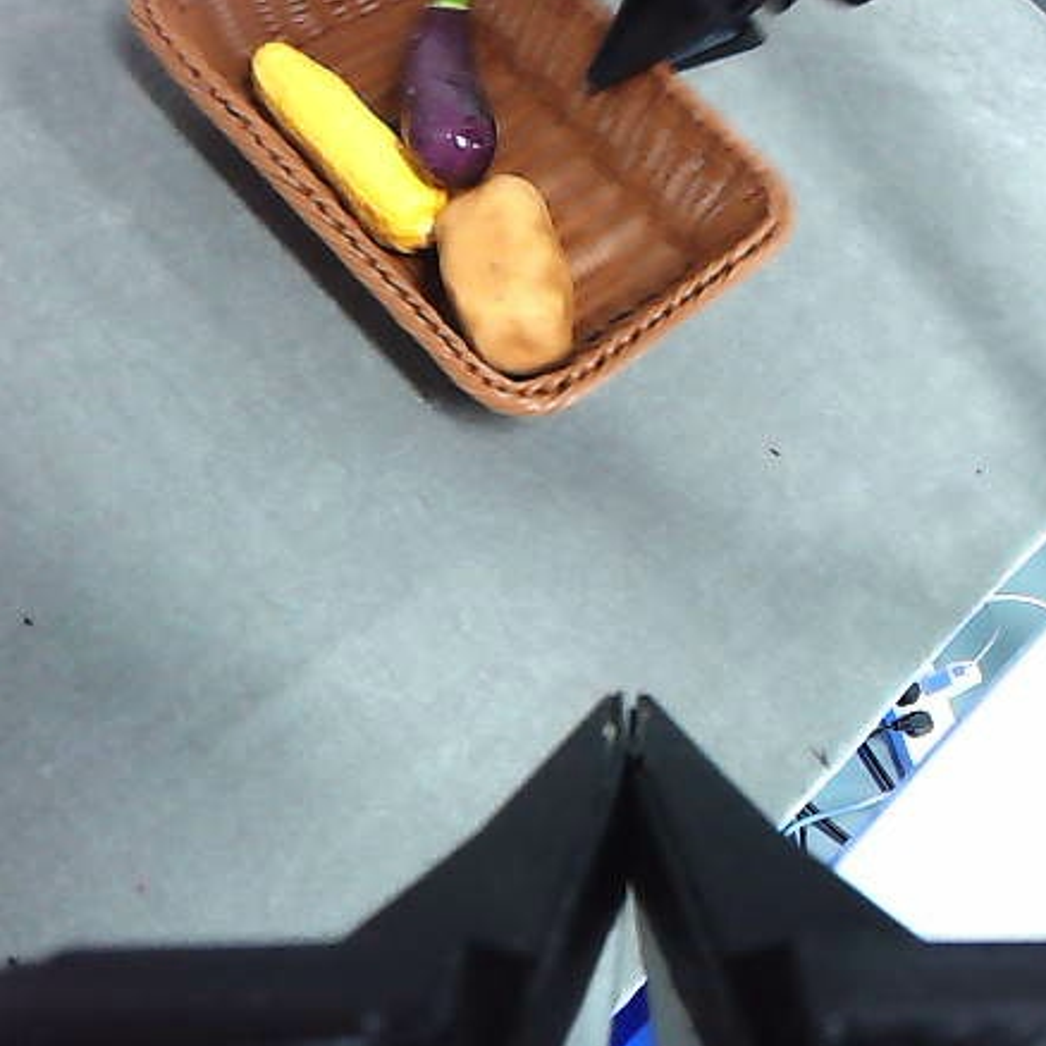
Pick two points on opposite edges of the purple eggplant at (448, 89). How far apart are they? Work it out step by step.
Actual size ≈ 3.8 cm
Edge pixels: (404, 98), (479, 83)
Size in pixels = √((479 - 404)² + (98 - 83)²) = 76 px
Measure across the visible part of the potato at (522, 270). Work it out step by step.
Actual size ≈ 5.8 cm
Edge pixels: (450, 298), (564, 255)
Size in pixels = √((564 - 450)² + (298 - 255)²) = 122 px
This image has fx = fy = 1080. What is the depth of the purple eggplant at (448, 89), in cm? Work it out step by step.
Depth = focal length × actual size / size in pixels = 1080 × 3.8 / 76 = 54.0 cm
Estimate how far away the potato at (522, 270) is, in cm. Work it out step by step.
Depth = focal length × actual size / size in pixels = 1080 × 5.8 / 122 = 51.3 cm
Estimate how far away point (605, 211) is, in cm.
59.9
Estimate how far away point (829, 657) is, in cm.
51.7
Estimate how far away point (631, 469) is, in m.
0.534
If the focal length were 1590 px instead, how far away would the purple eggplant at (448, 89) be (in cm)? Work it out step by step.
Depth = focal length × actual size / size in pixels = 1590 × 3.8 / 76 = 79.5 cm
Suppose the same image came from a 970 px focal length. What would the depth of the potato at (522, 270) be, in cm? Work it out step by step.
Depth = focal length × actual size / size in pixels = 970 × 5.8 / 122 = 46.1 cm
